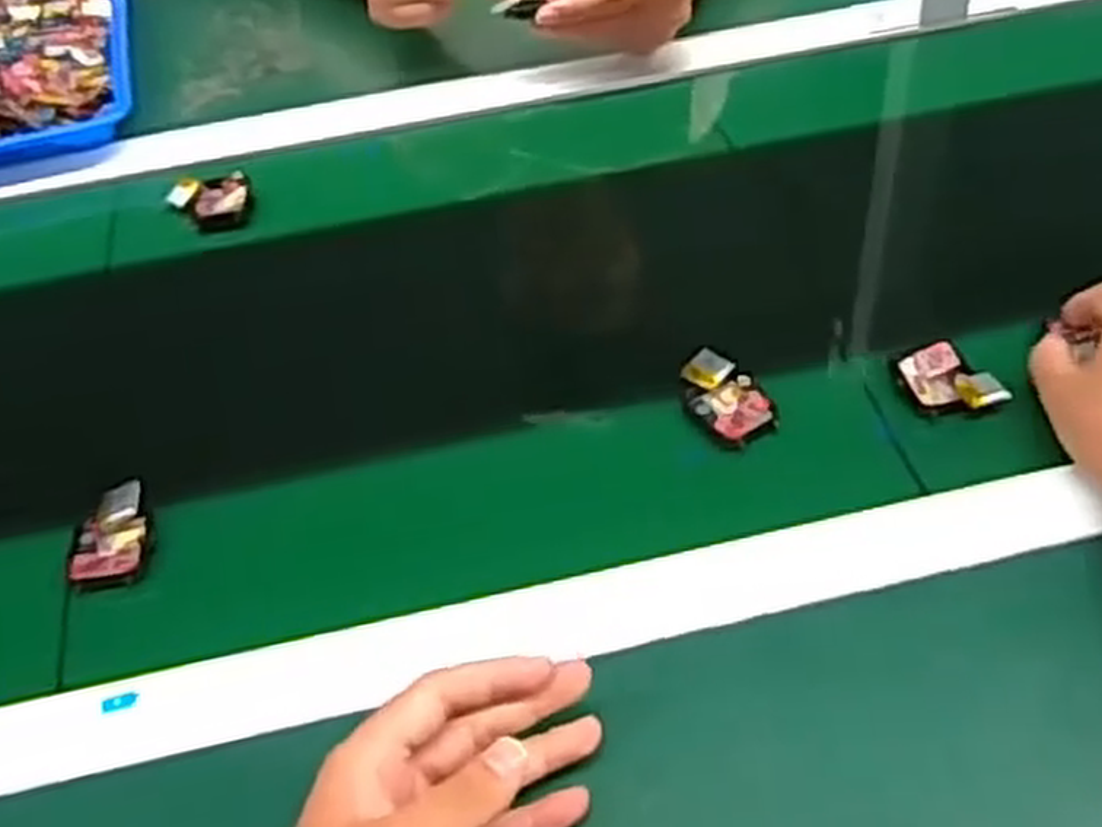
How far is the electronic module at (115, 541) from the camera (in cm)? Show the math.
Opposite edges: (120, 483), (120, 586)
Actual span: about 5.0 cm
Apparent span = 586 - 483 = 103 px
Focal length: about 1140 px
Depth = focal length * actual span / apparent span = 1140 * 5.0 / 103 = 55.3 cm
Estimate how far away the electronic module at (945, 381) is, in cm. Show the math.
Opposite edges: (892, 365), (1011, 400)
Actual span: about 6.5 cm
Apparent span = sqrt((1011 - 892)^2 + (400 - 365)^2) = 124 px
Depth = focal length * actual span / apparent span = 1140 * 6.5 / 124 = 59.8 cm
